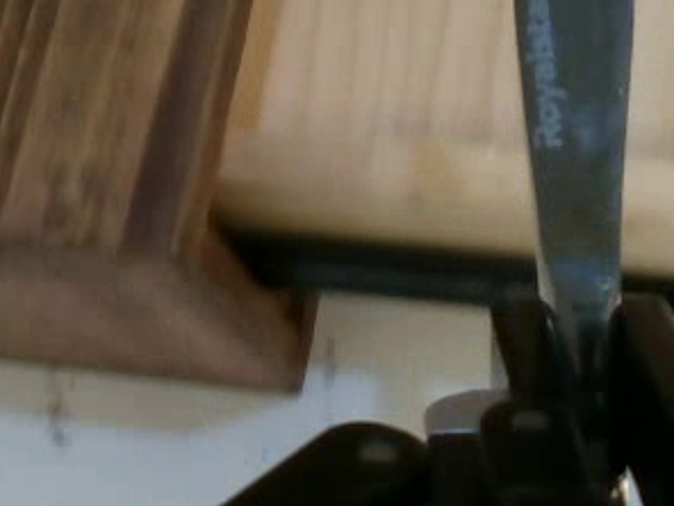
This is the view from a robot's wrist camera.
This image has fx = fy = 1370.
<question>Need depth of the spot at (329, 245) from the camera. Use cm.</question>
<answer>About 39.2 centimetres.</answer>
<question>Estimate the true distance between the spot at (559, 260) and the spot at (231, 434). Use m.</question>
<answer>approx 0.305 metres</answer>
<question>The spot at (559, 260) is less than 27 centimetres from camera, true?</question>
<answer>Yep</answer>
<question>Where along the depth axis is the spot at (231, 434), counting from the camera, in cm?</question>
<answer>Looks like 46.6 centimetres.</answer>
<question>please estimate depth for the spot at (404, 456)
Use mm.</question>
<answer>Around 135 millimetres.</answer>
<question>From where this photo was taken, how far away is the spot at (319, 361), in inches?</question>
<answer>Around 18.4 inches.</answer>
